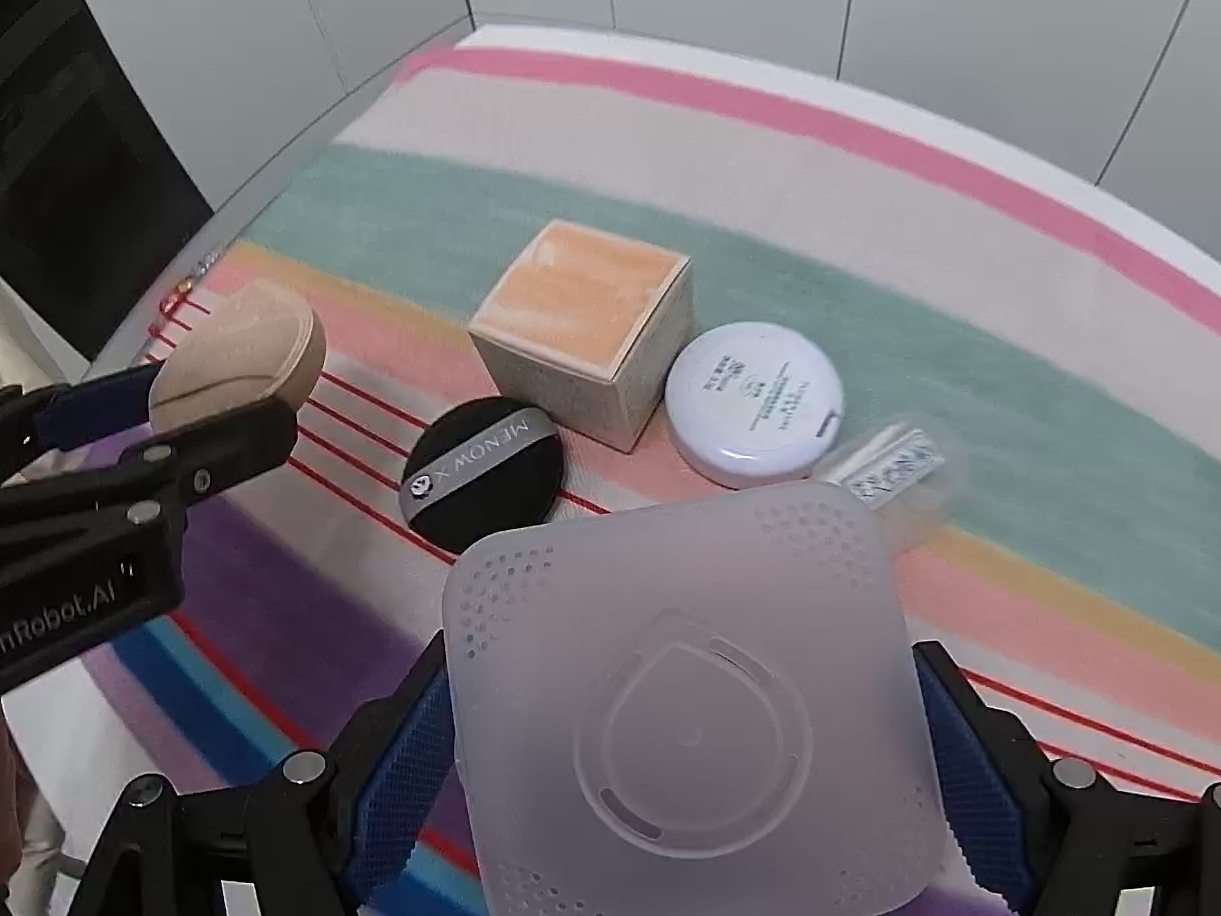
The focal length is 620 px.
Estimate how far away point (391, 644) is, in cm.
17.7
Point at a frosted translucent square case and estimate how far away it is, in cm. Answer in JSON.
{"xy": [692, 738], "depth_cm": 9.4}
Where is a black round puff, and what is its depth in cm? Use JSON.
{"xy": [482, 483], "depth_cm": 18.2}
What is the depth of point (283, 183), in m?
0.963
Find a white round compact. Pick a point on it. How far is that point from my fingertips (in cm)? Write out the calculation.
Where the fingertips would meet: pixel (687, 648), depth ≈ 12.9 cm
White round compact: pixel (754, 413), depth ≈ 18.7 cm
Ahead = object depth − fingertip depth = 18.7 − 12.9 = 5.8 cm
Right of the fingertips ≈ 2.1 cm
Down from the fingertips ≈ -5.6 cm
Total distance = √(ahead² + right² + down²) = √(5.8² + 2.1² + (-5.6)²) = 8.3 cm
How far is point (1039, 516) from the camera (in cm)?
18.9
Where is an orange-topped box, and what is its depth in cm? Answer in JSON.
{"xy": [587, 323], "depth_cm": 16.8}
